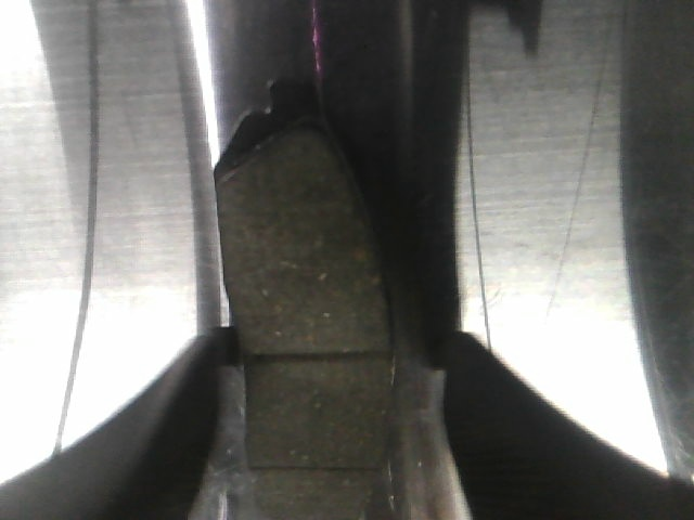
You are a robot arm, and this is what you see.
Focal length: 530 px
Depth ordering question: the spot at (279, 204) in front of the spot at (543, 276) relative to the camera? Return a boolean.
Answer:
True
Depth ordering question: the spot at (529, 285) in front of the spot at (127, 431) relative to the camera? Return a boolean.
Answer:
False
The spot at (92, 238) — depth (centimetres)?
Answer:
About 12.8cm
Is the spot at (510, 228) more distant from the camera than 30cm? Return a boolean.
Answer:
False
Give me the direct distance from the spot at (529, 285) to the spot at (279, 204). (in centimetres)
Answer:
About 6.4cm
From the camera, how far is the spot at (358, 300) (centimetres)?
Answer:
About 11.1cm
